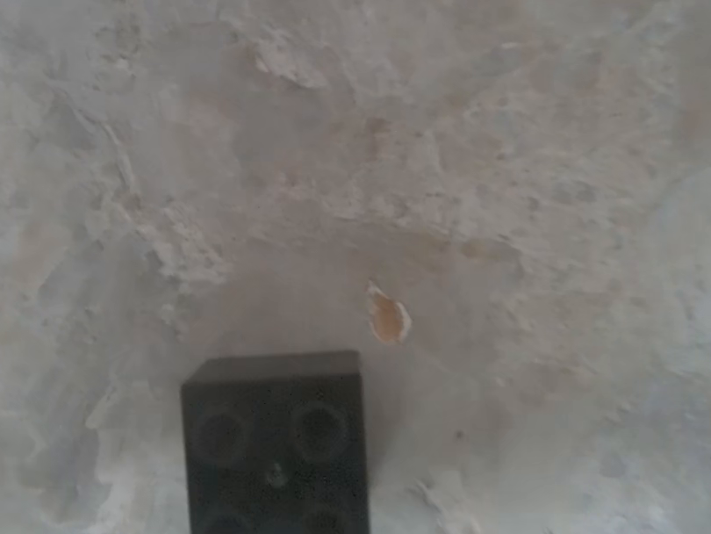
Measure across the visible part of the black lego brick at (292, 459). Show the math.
True size ~ 3.2 cm
Edge pixels: (186, 465), (365, 455)
Apparent size = sqrt((365 - 186)**2 + (465 - 455)**2) = 179 px
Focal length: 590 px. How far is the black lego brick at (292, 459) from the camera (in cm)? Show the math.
Depth = focal length * true size / apparent size = 590 * 3.2 / 179 = 10.5 cm
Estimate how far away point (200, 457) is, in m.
0.105
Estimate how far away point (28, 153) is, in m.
0.120
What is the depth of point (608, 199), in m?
0.118
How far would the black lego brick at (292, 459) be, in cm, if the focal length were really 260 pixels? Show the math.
Depth = focal length * true size / apparent size = 260 * 3.2 / 179 = 4.6 cm
